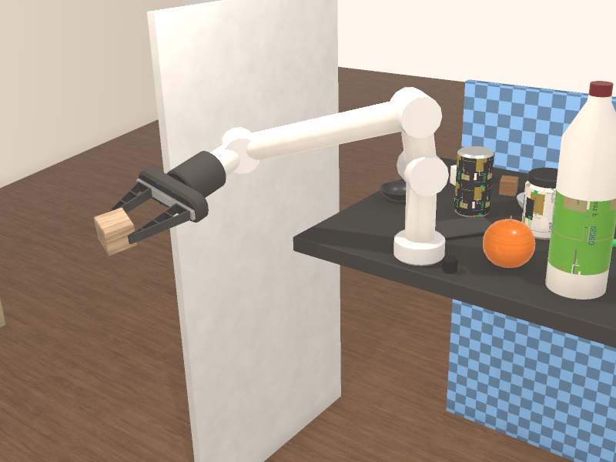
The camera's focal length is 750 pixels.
Q: Depth to the block at (x=508, y=185), please. (in m) Answer in JSON.
A: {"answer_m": 1.50}
Q: How much more depth does the point at (x=478, y=235) have than the point at (x=610, y=201) (m)? Answer in JSON.
A: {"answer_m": 0.27}
Q: Quick check: how far is the point at (x=610, y=201) from the point at (x=537, y=172) (m)? Answer in JSON.
A: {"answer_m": 0.26}
Q: What's the camera depth reading for the cap at (x=450, y=264) (m)? Answer in JSON.
A: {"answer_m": 1.19}
Q: From the camera's viewpoint, is the can at (x=473, y=181) closer in than the point at (x=404, y=377)? Answer in JSON.
A: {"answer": true}
Q: Give the 3D distance separating the block at (x=508, y=185) and the cap at (x=450, y=264). (in m) Answer in JSON.
A: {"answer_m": 0.38}
Q: Give me the depth of the point at (x=182, y=189). (in m) Answer in JSON.
A: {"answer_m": 1.19}
